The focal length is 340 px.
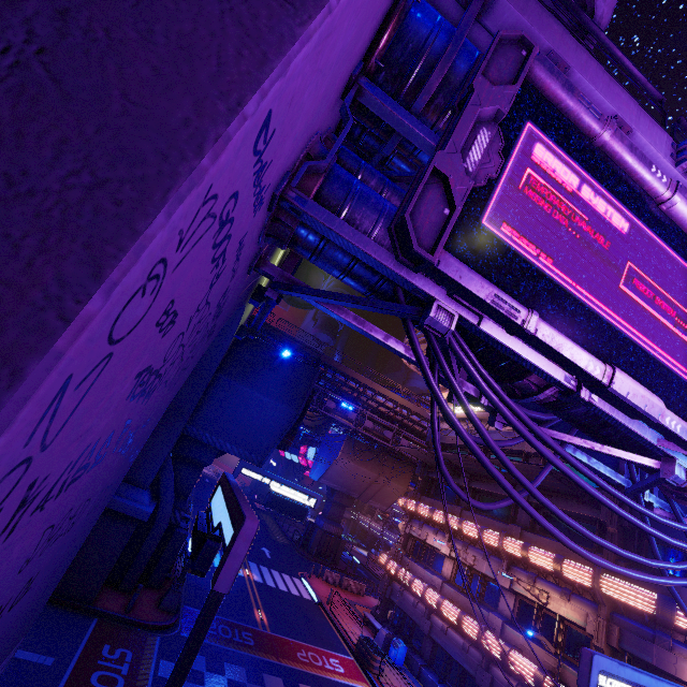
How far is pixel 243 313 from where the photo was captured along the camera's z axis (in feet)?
38.8

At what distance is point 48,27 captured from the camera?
4.63 feet

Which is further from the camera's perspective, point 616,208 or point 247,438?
point 247,438

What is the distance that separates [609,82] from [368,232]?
4.99m

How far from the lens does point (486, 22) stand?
205 inches

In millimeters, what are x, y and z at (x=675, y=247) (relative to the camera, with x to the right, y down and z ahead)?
(4704, -1360, 4863)

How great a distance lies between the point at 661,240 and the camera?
15.7 ft

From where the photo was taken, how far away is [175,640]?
14719 mm

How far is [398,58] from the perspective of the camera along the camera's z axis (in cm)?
471

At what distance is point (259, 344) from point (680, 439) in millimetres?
17152

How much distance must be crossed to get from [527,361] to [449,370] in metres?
1.05

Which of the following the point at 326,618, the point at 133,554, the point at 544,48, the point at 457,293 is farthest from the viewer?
the point at 326,618

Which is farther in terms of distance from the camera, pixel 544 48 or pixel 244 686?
pixel 244 686

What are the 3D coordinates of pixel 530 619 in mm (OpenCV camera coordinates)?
(9679, 14283, 17750)

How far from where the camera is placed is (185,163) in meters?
1.51

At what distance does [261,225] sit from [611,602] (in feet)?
68.0

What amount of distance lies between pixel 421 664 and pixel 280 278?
86.8 feet

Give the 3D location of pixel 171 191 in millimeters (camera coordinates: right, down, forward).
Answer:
(-734, -647, 1464)

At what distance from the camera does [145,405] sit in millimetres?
3391

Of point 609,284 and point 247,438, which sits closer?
point 609,284

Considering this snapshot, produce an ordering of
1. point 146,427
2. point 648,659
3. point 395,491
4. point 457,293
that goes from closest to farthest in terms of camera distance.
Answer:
point 457,293 → point 146,427 → point 648,659 → point 395,491

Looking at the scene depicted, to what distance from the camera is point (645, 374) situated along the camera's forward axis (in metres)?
4.55

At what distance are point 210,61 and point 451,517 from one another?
26979 mm
